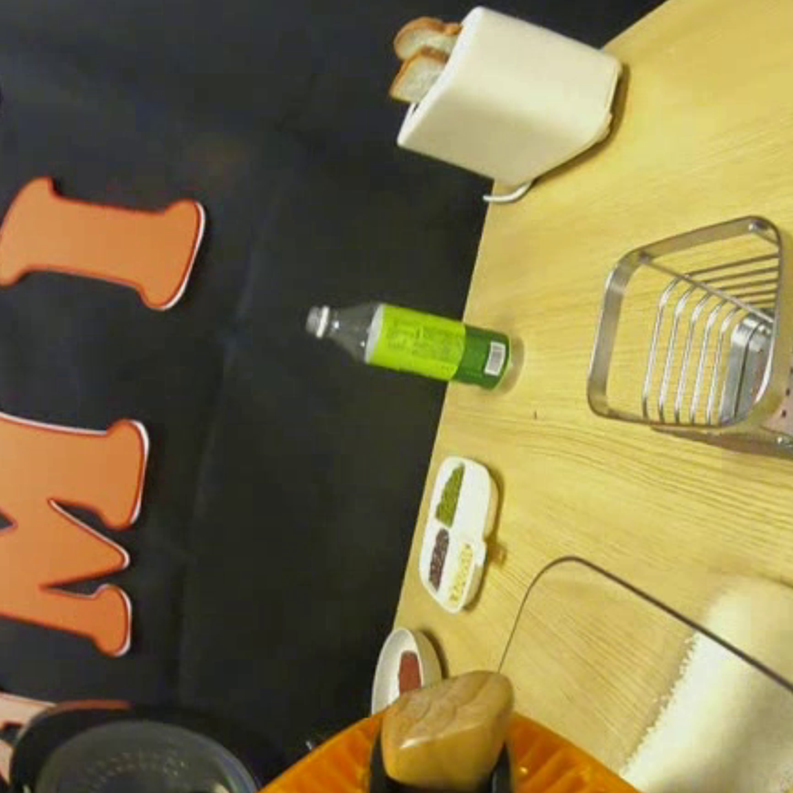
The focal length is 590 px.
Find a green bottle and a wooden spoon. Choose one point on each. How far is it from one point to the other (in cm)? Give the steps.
Green bottle: at (414, 339), depth ≈ 53.0 cm
Wooden spoon: at (444, 735), depth ≈ 10.4 cm
Difference in the image plane ≈ 18.3 cm
Depth difference = 53.0 − 10.4 = 42.6 cm
Total distance = √(difference in the image plane² + depth difference²) = √(18.3² + 42.6²) = 46.4 cm
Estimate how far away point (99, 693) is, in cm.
73.8
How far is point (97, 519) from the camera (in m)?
0.703
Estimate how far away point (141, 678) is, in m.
0.758
